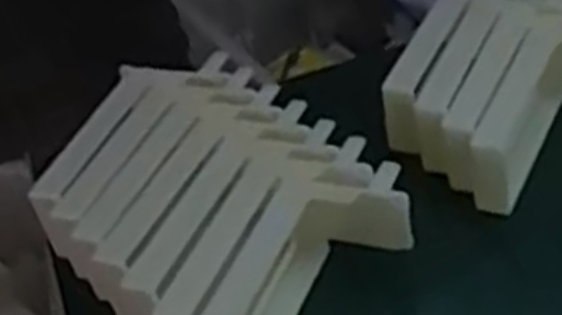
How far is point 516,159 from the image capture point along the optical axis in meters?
0.574

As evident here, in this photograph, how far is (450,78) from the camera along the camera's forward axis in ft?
1.958

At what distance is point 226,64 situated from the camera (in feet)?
2.087

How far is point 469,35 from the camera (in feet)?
2.041

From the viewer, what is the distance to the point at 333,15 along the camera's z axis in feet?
3.889

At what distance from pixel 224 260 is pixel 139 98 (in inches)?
6.01

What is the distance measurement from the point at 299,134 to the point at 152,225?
99 millimetres

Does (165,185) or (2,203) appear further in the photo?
(2,203)

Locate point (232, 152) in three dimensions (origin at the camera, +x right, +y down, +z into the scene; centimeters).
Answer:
(-2.7, -0.3, 56.9)

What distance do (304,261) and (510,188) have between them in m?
0.124

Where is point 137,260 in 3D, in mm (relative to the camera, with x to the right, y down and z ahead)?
(-72, 52, 516)

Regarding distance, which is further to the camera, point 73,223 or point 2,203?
point 2,203

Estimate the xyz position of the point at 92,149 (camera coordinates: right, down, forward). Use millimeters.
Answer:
(-107, -5, 586)

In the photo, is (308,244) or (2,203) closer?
(308,244)

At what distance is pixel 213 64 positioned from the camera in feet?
2.094

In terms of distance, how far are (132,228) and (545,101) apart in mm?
263

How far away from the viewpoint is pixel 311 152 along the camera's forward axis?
1.829 ft

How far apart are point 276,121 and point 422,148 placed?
88mm

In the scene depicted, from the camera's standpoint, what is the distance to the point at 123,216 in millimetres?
541

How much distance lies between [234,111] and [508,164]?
6.37 inches

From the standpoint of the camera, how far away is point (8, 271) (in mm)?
933
